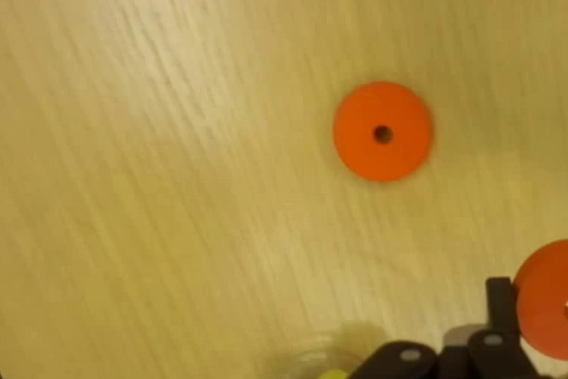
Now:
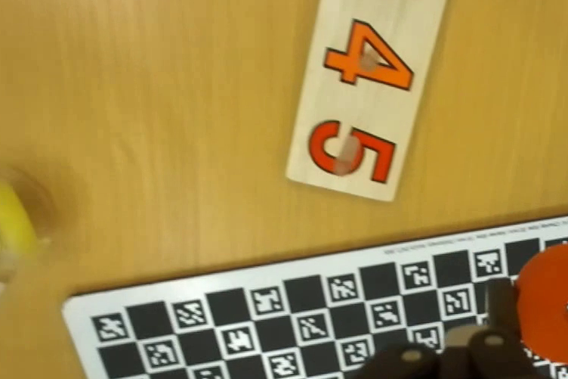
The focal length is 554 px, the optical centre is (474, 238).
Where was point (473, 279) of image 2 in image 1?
out of view
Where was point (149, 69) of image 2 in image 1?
[447, 211]
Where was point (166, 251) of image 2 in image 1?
out of view
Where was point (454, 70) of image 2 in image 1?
out of view
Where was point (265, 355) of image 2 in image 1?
out of view
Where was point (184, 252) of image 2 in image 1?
out of view
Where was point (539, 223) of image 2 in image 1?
out of view
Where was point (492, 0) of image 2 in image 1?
out of view
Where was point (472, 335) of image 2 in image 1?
on the gripper
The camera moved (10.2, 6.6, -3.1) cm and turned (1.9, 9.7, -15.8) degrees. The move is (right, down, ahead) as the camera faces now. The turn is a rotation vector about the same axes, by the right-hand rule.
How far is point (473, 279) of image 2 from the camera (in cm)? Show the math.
In image 1: out of view, so can't triangulate
Depth ~ 30.8 cm
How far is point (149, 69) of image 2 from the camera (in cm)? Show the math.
In image 1: (447, 211)
Lens distortion: small
Without the rotation = (447, 211) rotated by (-1.9, -9.7, 15.8) degrees = (359, 209)
Shift in x = 359 - 149 = 210 px
Pixels from centre = 359 - 474 = -115 px
Depth = (focal length * move right - pixels from centre * move ahead) / shift = (554 * 10.2 - (-115) * (-3.1)) / 210 = (5650.8 - 356.5) / 210 = 5294.3 / 210 = 25.2 cm
